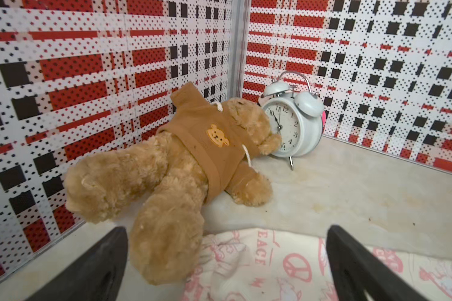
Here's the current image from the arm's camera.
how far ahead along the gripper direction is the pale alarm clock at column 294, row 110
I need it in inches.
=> 9.8 in
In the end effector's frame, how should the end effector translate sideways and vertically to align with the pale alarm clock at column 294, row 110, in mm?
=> right: 114 mm; down: 52 mm
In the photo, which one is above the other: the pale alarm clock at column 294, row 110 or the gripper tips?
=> the pale alarm clock at column 294, row 110
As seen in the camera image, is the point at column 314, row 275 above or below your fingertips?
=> below
